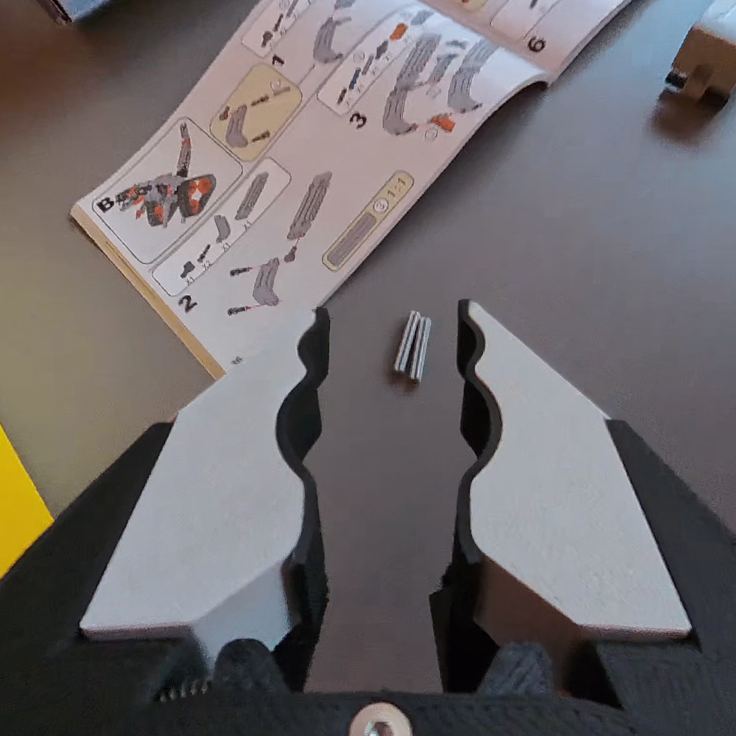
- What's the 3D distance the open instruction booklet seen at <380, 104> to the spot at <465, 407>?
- Approximately 0.158 m
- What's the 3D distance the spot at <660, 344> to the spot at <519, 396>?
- Approximately 0.106 m
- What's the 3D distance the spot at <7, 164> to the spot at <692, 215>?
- Approximately 0.308 m
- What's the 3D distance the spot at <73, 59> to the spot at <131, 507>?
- Approximately 0.299 m
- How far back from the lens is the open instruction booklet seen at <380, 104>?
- Approximately 0.217 m
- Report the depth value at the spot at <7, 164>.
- Approximately 0.275 m
